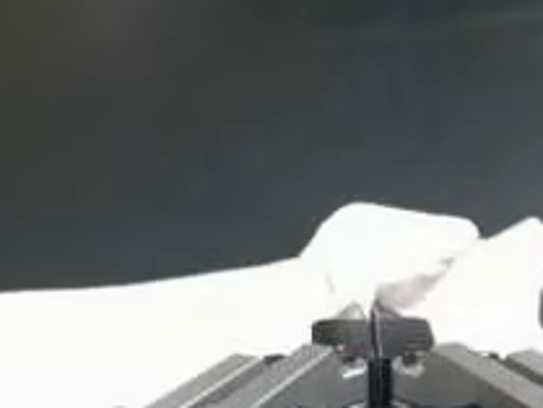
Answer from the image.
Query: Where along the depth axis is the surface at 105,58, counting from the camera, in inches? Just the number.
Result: 18.3
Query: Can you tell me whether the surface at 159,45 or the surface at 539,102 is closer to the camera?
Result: surface at 539,102
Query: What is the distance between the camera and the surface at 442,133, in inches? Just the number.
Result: 14.7
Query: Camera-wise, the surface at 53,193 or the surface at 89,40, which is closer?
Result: surface at 53,193
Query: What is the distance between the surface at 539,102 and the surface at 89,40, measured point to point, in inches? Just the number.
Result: 9.8
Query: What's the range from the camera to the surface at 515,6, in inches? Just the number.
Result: 17.1
